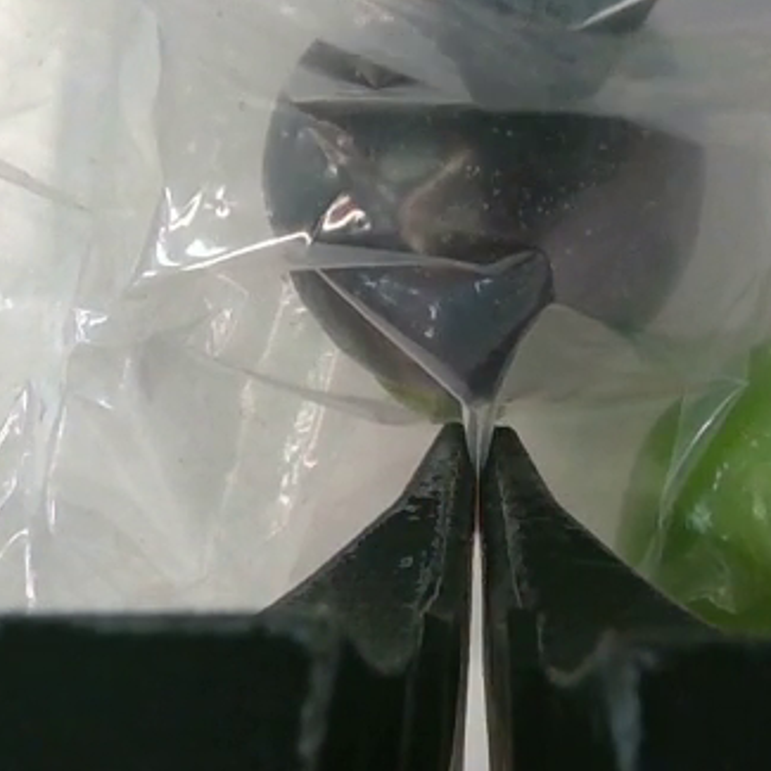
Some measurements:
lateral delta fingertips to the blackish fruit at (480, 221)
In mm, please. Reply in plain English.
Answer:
1 mm to the right, more or less.
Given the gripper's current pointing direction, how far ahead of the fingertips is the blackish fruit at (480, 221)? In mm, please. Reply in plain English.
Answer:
27 mm from the fingertips.
